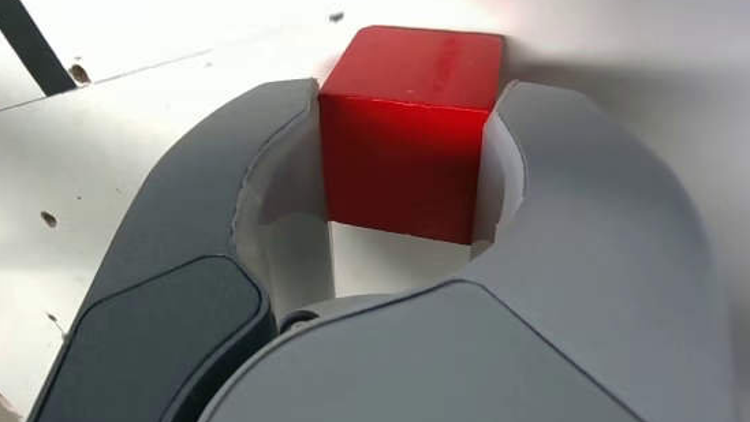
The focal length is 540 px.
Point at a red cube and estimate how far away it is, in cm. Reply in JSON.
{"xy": [413, 134], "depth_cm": 11.6}
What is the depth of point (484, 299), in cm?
6.1
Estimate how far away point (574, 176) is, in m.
0.08
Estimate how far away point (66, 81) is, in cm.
21.3
